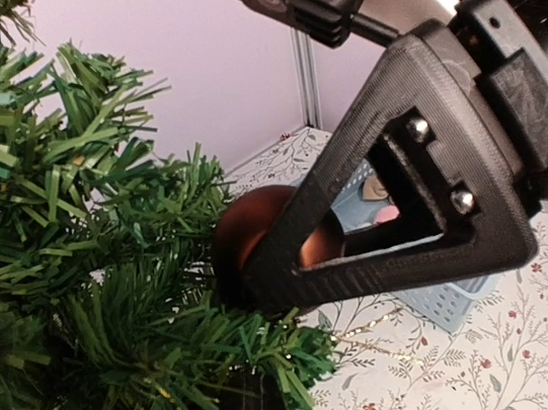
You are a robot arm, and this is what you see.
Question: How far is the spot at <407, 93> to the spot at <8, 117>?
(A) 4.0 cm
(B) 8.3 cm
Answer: (B) 8.3 cm

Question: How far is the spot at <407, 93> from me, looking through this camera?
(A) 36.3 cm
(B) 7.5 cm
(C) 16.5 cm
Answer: (B) 7.5 cm

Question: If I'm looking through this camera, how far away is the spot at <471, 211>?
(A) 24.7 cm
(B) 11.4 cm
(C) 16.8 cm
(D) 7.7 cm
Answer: (D) 7.7 cm

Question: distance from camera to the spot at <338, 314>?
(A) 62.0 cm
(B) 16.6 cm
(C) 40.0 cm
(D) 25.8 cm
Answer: (C) 40.0 cm

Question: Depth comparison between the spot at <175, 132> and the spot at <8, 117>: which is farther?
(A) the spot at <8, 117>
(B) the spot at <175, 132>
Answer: (B) the spot at <175, 132>

